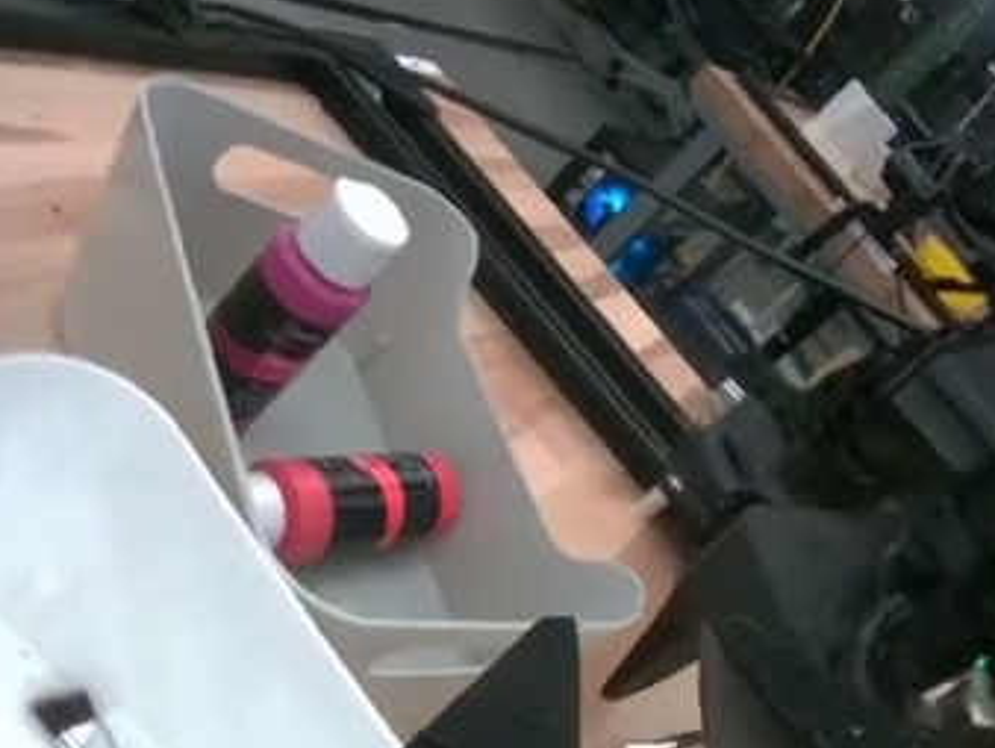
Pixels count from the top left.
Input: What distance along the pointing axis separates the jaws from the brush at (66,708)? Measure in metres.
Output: Close to 0.10 metres.
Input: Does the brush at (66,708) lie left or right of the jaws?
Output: My answer: left.
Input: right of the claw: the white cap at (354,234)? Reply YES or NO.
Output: NO.
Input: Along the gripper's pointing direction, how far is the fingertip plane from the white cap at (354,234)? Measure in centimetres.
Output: Roughly 19 centimetres ahead of the tips.
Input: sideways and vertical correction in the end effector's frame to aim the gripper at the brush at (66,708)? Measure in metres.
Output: Go 0.13 metres left and 0.07 metres down.
